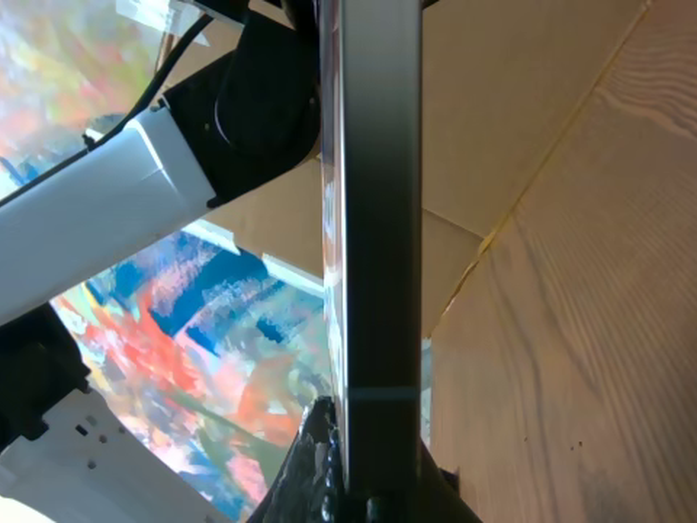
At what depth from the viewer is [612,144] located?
0.515 m

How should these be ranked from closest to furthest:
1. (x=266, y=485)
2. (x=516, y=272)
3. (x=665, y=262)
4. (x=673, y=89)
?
(x=665, y=262) → (x=673, y=89) → (x=516, y=272) → (x=266, y=485)

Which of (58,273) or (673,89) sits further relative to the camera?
(673,89)

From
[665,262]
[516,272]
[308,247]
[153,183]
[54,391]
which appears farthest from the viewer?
[308,247]

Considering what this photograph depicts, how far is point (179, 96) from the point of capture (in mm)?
207

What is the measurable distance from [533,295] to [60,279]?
457 millimetres

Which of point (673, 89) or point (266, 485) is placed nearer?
point (673, 89)

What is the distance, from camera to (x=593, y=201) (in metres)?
0.494

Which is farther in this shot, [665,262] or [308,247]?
[308,247]

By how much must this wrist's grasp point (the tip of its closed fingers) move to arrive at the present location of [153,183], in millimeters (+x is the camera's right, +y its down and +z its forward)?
(-91, -71, 127)

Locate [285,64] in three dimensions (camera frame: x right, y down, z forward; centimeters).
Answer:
(-2.6, -8.2, 19.6)

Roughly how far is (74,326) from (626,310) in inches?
43.85

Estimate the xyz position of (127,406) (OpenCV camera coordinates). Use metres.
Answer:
(-0.543, 0.354, 1.141)

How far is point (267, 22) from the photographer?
0.195 meters

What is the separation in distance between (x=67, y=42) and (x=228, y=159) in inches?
32.03

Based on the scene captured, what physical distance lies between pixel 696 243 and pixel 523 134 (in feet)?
1.314

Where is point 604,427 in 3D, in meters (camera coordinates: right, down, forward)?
(0.177, 0.115, 0.326)

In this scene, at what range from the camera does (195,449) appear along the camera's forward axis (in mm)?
1151

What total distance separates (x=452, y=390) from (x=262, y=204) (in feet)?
1.461

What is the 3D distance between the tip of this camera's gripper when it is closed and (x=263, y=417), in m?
1.027

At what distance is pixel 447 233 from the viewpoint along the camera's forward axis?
779 millimetres

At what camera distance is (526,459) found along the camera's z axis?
1.303 feet

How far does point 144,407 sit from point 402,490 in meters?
1.227

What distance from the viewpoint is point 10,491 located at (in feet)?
0.864

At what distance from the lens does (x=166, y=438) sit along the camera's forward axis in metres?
1.157

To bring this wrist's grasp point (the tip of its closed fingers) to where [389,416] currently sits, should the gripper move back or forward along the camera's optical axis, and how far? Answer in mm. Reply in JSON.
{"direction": "back", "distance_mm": 35}

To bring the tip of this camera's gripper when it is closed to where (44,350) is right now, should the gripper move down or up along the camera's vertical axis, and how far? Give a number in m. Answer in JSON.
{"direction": "down", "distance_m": 0.024}
